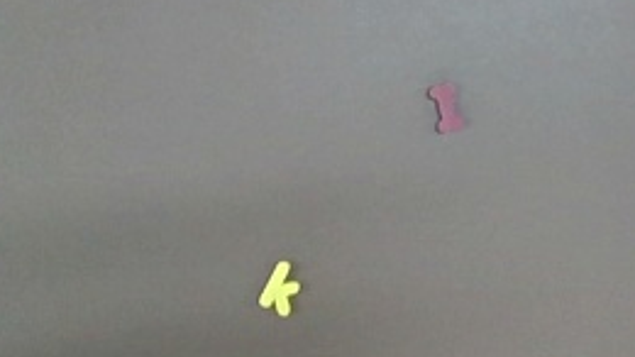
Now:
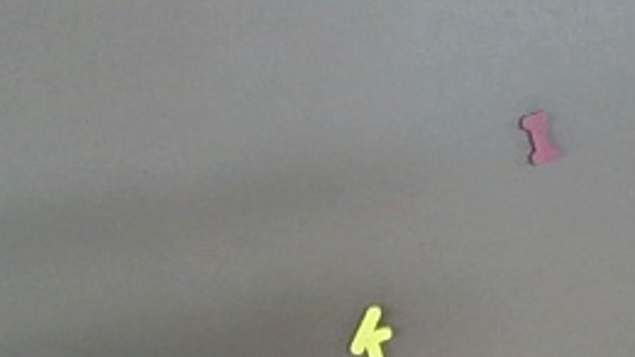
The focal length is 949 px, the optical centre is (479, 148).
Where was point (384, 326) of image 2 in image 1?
[292, 280]
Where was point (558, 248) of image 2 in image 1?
[461, 213]
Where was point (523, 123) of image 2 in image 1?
[431, 93]
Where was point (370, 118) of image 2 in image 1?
[285, 82]
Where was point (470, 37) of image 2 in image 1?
[383, 10]
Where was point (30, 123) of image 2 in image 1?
out of view
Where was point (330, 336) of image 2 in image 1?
[241, 288]
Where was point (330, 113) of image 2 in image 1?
[248, 76]
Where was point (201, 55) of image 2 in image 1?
[126, 15]
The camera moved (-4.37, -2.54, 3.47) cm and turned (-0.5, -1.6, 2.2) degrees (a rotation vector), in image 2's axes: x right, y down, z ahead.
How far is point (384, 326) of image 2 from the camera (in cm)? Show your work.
In image 1: (292, 280)
Lens distortion: small
Without the rotation = (292, 280) rotated by (0.5, 1.6, -2.2) degrees = (325, 277)
Disparity in x = 325 - 384 = -59 px
Pixels from centre = 325 - 479 = -154 px
Depth = (focal length * move right - pixels from centre * move ahead) / disparity = (949 * (-4.37) - (-154) * 3.47) / (-59) = (-4147.13 - (-534.38)) / (-59) = -3612.75 / (-59) = 61.2 cm
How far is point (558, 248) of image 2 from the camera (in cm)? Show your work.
In image 1: (461, 213)
Lens distortion: small
Without the rotation = (461, 213) rotated by (0.5, 1.6, -2.2) degrees = (490, 205)
Disparity in x = 490 - 558 = -68 px
Pixels from centre = 490 - 479 = 11 px
Depth = (focal length * move right - pixels from centre * move ahead) / disparity = (949 * (-4.37) - 11 * 3.47) / (-68) = (-4147.13 - 38.17) / (-68) = -4185.3 / (-68) = 61.5 cm
